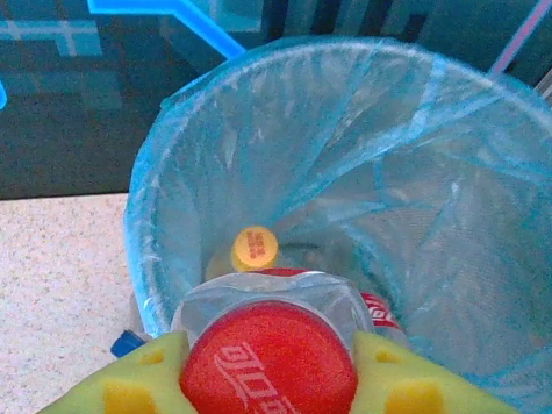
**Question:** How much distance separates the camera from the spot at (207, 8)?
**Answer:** 34.7cm.

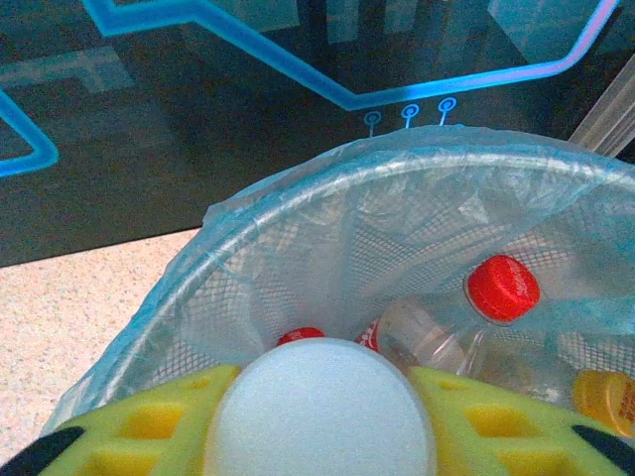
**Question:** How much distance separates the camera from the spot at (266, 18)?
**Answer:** 26.5cm.

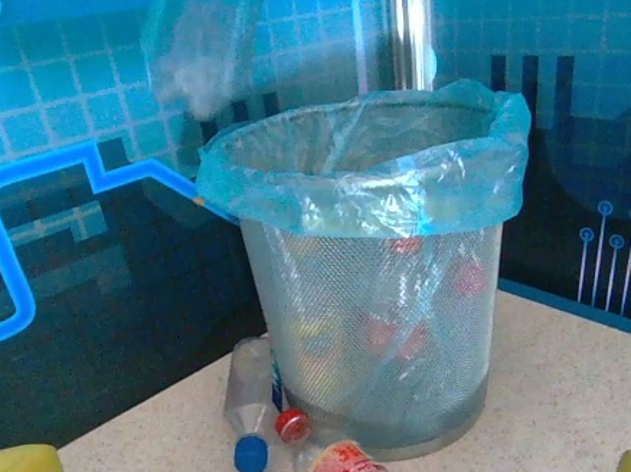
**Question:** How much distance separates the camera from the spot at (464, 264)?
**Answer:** 44.6cm.

